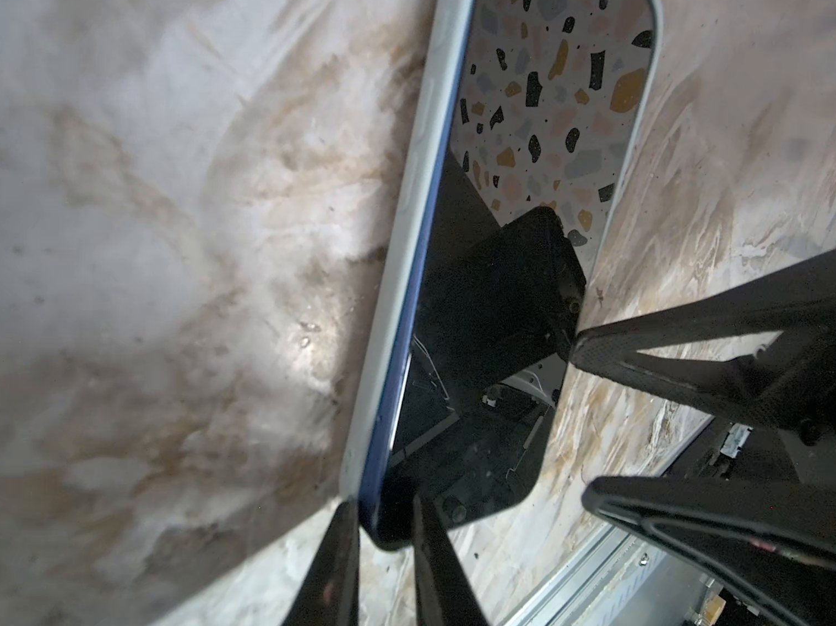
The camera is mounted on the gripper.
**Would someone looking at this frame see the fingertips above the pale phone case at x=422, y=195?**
No.

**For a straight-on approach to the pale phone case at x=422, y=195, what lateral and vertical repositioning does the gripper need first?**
0.4 in to the right and 2.8 in up, then it's aligned.

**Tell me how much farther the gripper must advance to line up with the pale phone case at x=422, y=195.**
Approx. 1.1 in.

